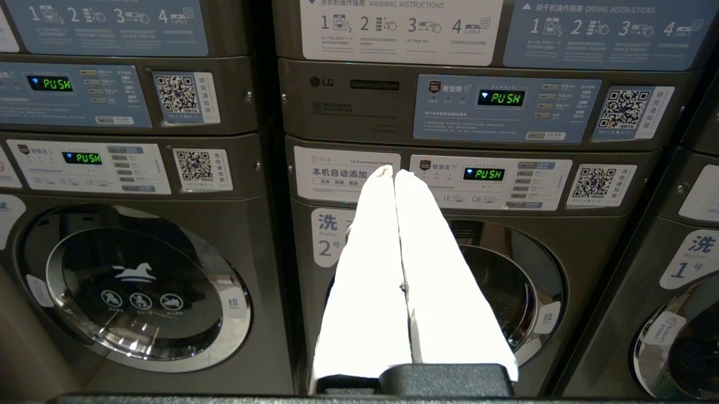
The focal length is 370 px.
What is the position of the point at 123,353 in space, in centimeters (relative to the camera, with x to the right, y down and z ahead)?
(-64.3, 40.1, 99.4)

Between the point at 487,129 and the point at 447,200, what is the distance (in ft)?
0.481

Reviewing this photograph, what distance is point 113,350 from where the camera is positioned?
0.994 metres

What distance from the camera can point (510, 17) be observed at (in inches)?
20.38

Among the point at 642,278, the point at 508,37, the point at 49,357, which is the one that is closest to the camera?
the point at 508,37

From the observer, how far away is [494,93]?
0.574 metres

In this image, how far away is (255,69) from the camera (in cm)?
63.1

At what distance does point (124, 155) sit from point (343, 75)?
434mm

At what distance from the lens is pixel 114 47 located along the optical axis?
1.886 ft

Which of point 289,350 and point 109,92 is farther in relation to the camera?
point 289,350

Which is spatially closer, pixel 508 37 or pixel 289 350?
pixel 508 37

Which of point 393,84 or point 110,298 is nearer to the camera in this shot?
point 393,84

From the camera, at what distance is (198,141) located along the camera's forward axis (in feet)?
2.182

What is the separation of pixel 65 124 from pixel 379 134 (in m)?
0.557

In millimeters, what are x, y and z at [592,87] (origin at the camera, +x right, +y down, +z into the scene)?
(361, -183, 565)

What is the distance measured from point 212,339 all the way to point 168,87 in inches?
25.61

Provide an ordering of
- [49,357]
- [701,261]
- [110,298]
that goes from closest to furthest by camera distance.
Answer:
[701,261]
[110,298]
[49,357]

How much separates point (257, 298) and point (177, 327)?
0.841 feet

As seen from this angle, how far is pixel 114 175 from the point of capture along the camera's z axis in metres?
0.699

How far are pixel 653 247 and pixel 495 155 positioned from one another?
40.3 cm

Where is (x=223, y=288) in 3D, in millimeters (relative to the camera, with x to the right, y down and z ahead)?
(-320, 195, 868)

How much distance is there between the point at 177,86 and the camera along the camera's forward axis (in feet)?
2.004

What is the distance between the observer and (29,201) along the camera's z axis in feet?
2.479
